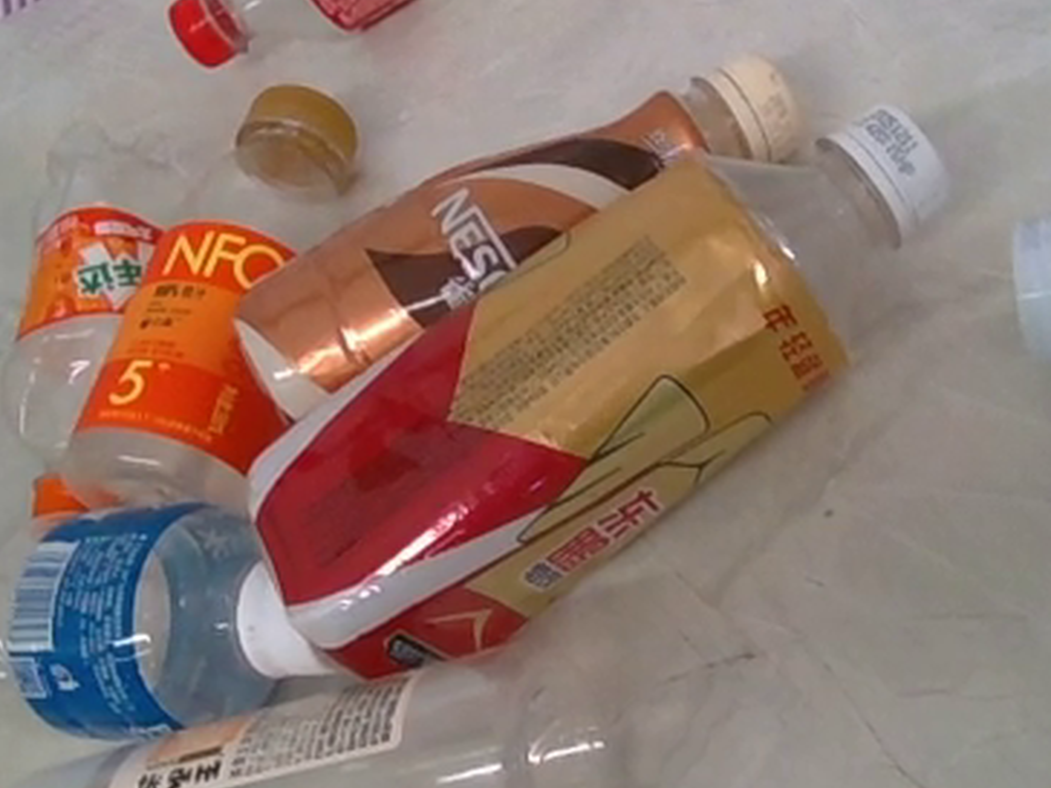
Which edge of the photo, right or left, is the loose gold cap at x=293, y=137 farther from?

Right.

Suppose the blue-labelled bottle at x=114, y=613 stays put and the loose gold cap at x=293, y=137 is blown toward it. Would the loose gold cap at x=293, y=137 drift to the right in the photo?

No.

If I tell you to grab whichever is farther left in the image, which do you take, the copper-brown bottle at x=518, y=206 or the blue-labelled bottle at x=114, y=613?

The blue-labelled bottle.

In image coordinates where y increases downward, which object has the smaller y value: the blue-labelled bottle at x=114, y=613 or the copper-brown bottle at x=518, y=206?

The copper-brown bottle.

